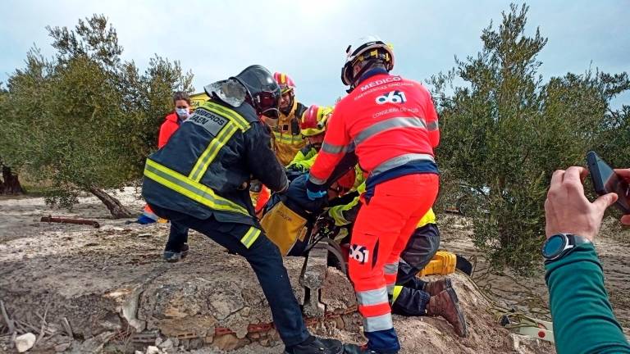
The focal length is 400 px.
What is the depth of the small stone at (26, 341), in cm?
286.3
